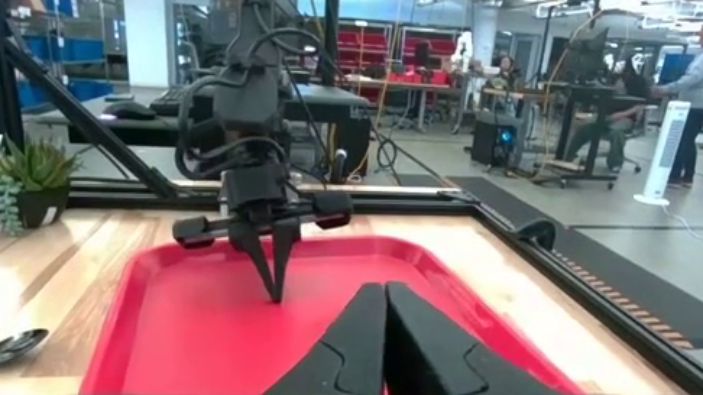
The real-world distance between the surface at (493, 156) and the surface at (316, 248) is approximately 4830 millimetres.
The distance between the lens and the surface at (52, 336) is 389 millimetres.
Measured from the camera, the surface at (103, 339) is 357 millimetres away.
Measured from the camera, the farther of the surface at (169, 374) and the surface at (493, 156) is the surface at (493, 156).
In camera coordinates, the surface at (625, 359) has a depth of 430 millimetres.
